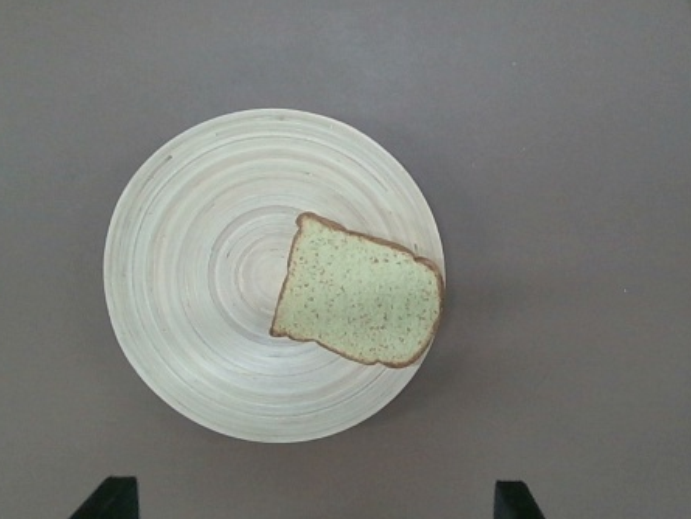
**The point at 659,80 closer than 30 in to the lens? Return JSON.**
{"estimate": true}

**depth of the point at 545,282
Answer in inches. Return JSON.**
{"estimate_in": 22.0}

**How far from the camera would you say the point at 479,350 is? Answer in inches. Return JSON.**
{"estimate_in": 22.5}

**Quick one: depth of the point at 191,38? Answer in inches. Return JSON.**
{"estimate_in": 20.9}

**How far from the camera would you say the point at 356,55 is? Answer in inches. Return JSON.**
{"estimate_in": 20.9}

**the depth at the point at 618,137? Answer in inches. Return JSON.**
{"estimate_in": 21.2}

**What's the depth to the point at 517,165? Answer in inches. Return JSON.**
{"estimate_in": 21.4}

